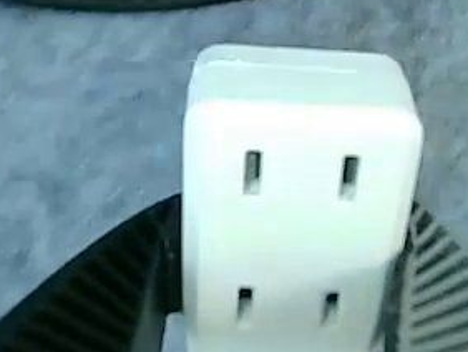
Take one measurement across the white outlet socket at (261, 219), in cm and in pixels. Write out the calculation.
Physical size ≈ 3.2 cm
Endpoints: (182, 216), (406, 226)
Apparent size = √((406 - 182)² + (226 - 216)²) = 224 px
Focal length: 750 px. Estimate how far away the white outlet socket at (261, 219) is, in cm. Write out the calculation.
Depth = focal length · physical size / apparent size = 750 · 3.2 / 224 = 10.7 cm
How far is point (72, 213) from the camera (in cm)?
13.3
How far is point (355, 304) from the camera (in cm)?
11.3
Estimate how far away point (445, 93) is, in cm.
14.2
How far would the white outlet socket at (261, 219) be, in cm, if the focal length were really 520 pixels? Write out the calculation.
Depth = focal length · physical size / apparent size = 520 · 3.2 / 224 = 7.4 cm
